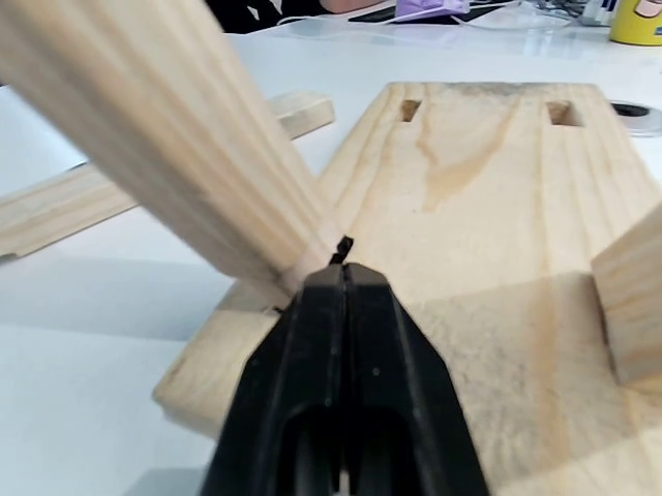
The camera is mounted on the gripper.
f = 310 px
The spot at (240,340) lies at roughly 9.2 cm from the camera.
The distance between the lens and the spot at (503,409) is 7.4 cm.
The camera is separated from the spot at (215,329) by 9.6 cm.
